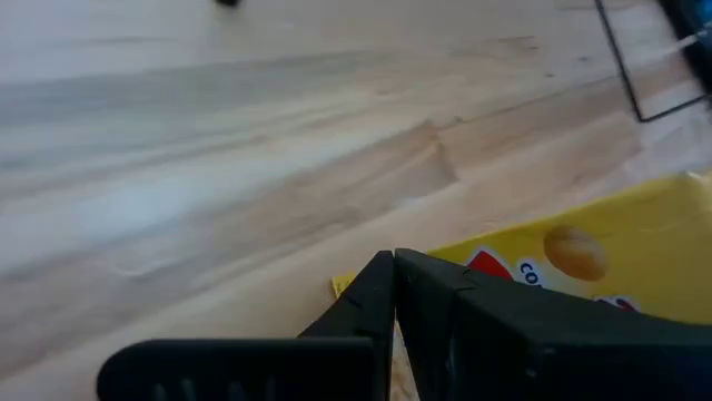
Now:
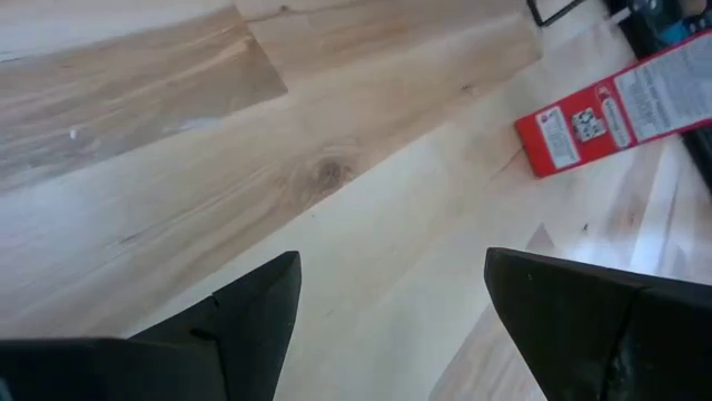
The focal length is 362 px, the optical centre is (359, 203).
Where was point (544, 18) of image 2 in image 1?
[647, 116]
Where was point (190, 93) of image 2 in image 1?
[407, 180]
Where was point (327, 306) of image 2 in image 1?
hidden
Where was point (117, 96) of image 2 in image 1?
[372, 182]
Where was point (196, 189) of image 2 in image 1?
[409, 245]
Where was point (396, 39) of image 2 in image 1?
[526, 139]
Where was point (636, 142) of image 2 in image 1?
out of view
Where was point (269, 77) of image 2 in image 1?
[448, 170]
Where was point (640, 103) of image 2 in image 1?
out of view
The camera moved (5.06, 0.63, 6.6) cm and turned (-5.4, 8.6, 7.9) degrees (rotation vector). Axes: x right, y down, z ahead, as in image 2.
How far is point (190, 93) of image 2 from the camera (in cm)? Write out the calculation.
In image 1: (407, 180)
Lens distortion: small
Without the rotation = (407, 180) rotated by (5.4, -8.6, -7.9) degrees = (347, 143)
Disparity in x = 347 - 190 = 157 px
Pixels from centre = 347 - 359 = -12 px
Depth = (focal length * move right - pixels from centre * move ahead) / disparity = (362 * 5.06 - (-12) * 6.6) / 157 = (1831.72 - (-79.2)) / 157 = 1910.92 / 157 = 12.2 cm
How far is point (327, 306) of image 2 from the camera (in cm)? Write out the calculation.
In image 1: hidden, so can't triangulate
Estimated depth ~ 12.8 cm
